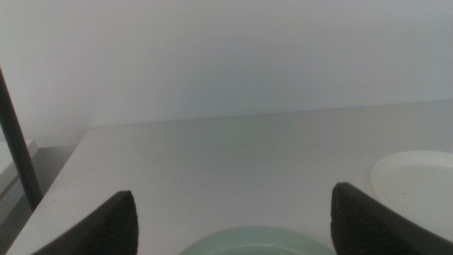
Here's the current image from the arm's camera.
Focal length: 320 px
### If the end effector wanted to touch the mint green bowl at (258, 243), how should it shift along each of its own axes? Tell me briefly.
0.03 m right, 0.17 m down and 0.18 m forward from the fingertips.

### How far from the tips of my gripper is the dark pole at (17, 142)? Tell me briefly.
The gap is 0.37 m.

### Is the white bowl at (417, 180) less than 0.2 m away from the gripper tips or not?
no

